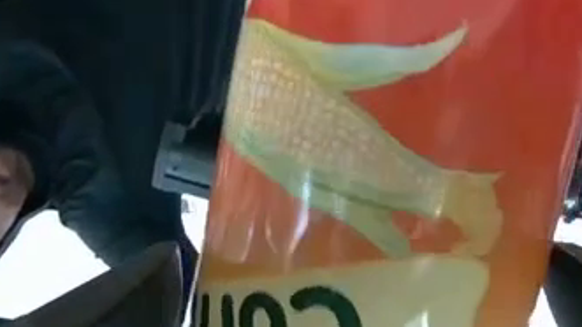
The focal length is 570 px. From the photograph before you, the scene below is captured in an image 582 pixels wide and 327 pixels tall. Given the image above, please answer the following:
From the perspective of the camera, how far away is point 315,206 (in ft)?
0.268

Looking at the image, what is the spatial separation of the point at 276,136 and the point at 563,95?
0.043 meters

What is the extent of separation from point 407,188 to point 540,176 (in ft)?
0.072

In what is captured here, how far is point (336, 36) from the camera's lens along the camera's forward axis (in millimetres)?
80

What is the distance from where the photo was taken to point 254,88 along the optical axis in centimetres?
8.7

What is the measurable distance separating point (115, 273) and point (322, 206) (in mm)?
35

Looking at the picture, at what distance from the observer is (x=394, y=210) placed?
0.080 metres

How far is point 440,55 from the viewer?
7.7 centimetres

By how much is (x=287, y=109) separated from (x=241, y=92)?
0.011 metres

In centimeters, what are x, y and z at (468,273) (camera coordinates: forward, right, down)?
(8.2, 2.6, 1.6)

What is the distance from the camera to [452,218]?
8.0 cm

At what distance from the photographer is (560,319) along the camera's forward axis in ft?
0.327

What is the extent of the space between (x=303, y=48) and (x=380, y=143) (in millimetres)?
18

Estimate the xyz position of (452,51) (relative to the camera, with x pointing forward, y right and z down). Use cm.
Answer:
(7.7, 2.2, -1.5)

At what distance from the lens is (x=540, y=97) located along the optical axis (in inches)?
3.19

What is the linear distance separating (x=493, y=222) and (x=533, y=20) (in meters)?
0.029

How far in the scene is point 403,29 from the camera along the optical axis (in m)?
0.077

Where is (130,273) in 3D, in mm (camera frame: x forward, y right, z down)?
(91, -25, 17)
